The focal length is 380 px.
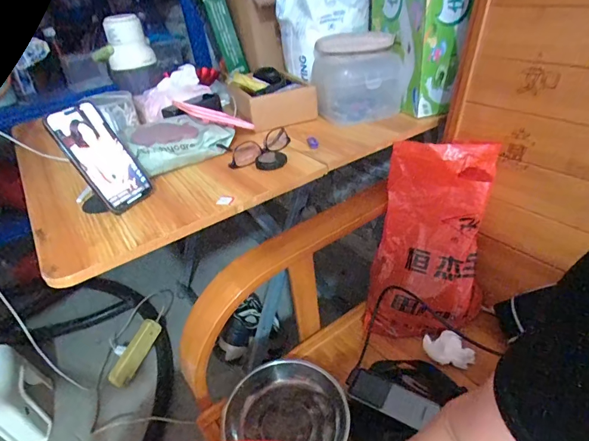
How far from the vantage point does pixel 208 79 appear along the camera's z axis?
1216mm

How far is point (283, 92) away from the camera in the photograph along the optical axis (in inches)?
29.75

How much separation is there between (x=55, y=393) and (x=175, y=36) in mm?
1509

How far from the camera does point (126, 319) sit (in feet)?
4.150

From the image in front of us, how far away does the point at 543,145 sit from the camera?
0.582 meters

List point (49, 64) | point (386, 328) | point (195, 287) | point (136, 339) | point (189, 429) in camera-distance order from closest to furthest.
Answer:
point (386, 328), point (189, 429), point (136, 339), point (195, 287), point (49, 64)

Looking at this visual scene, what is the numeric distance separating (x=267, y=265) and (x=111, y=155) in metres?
0.287

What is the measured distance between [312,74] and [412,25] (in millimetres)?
234

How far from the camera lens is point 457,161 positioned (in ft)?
1.981

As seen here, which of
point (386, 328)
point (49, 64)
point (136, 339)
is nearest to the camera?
point (386, 328)

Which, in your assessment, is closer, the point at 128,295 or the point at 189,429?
the point at 189,429

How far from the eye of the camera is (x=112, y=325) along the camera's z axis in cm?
125.4

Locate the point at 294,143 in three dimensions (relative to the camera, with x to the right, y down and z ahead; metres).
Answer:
(0.001, -0.145, 0.718)

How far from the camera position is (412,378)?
0.612 metres

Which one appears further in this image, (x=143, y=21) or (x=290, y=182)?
(x=143, y=21)

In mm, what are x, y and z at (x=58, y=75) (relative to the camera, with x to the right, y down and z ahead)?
(-1042, -639, 1688)

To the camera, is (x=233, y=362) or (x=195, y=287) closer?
(x=233, y=362)

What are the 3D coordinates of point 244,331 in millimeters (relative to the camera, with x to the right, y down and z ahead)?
(-132, 290, 1001)

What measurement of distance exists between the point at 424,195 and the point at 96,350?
1.092 meters

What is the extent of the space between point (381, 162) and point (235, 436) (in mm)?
831

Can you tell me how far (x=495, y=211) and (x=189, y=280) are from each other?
1115 mm

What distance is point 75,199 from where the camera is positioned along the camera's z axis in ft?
2.032

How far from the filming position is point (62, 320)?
1321 millimetres
